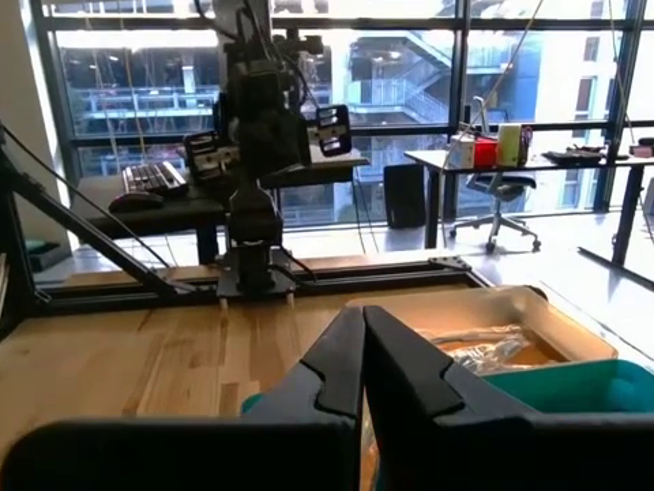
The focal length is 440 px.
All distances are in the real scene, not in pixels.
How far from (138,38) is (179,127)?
2.220ft

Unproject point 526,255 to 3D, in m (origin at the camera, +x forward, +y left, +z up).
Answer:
(3.361, -1.527, -0.078)

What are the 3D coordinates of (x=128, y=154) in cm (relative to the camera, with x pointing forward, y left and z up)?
(341.7, 154.9, 70.8)

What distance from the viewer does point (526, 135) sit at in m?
2.42

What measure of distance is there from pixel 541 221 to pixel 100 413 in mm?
4079

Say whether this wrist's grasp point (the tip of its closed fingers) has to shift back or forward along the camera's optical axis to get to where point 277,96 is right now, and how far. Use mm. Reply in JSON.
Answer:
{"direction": "forward", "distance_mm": 370}

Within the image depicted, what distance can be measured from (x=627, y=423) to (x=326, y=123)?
491 mm

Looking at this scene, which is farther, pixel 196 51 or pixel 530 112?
pixel 530 112

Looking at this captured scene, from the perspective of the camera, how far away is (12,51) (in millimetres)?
2933

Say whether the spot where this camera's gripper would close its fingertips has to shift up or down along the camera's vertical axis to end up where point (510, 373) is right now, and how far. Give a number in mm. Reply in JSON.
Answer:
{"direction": "down", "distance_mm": 102}

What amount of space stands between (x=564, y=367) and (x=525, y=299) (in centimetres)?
19.9

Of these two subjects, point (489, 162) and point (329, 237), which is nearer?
point (489, 162)

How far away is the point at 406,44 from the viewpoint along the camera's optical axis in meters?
3.46

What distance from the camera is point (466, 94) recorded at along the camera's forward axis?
11.887 ft

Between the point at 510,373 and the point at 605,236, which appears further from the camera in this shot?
the point at 605,236

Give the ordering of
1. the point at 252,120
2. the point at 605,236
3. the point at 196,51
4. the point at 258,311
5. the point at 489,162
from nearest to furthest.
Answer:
the point at 252,120, the point at 258,311, the point at 489,162, the point at 196,51, the point at 605,236

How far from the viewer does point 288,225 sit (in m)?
3.80

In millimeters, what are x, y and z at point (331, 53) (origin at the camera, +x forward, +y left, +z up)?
(3442, -37, 1503)

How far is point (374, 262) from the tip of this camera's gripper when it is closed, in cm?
73.9

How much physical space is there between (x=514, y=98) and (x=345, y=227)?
1.78m

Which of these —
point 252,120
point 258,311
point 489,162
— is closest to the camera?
point 252,120

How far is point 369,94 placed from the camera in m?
3.56

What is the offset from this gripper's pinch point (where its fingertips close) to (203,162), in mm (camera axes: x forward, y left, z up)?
(363, 143, 107)

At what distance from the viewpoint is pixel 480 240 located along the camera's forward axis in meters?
3.69

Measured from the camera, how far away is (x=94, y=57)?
3210 millimetres

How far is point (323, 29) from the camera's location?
336.9cm

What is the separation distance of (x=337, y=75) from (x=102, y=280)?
10.155 feet
